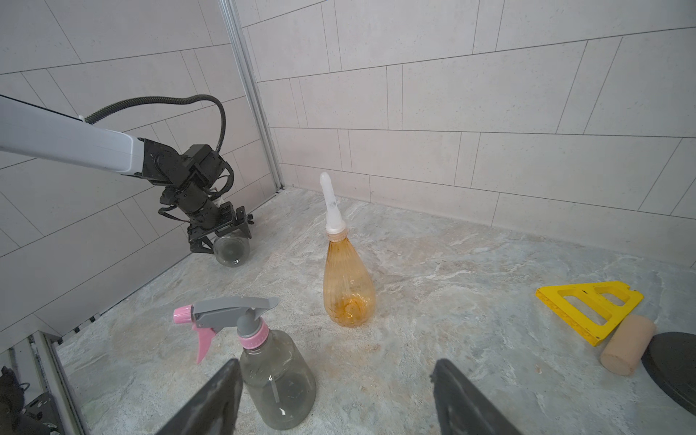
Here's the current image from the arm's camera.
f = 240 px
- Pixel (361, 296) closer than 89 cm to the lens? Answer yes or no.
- Yes
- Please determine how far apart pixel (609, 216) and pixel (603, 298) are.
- About 16.9 cm, straight-line.
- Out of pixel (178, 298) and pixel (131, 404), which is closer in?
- Pixel (131, 404) is nearer the lens.
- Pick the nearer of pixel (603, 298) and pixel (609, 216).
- Pixel (603, 298) is nearer.
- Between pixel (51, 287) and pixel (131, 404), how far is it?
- Around 37.2 cm, point to point.
